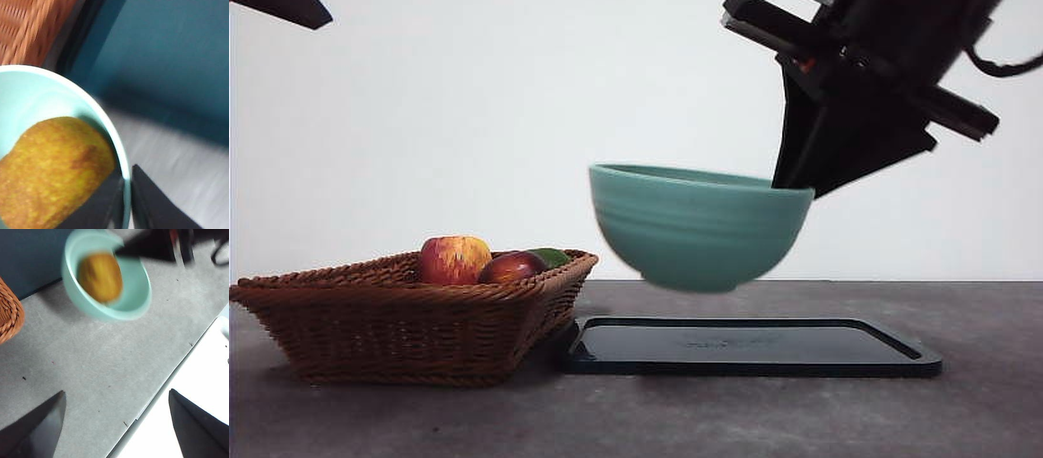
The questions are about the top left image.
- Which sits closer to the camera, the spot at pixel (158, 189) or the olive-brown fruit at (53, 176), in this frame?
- the spot at pixel (158, 189)
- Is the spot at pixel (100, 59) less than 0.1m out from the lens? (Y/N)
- N
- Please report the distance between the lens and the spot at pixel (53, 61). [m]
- ~0.285m
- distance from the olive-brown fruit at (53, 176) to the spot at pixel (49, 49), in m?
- ~0.192m
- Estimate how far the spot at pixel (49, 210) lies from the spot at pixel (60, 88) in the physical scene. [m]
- ~0.063m
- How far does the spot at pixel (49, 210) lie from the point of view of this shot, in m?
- ~0.127m
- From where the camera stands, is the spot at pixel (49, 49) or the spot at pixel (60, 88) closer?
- the spot at pixel (60, 88)
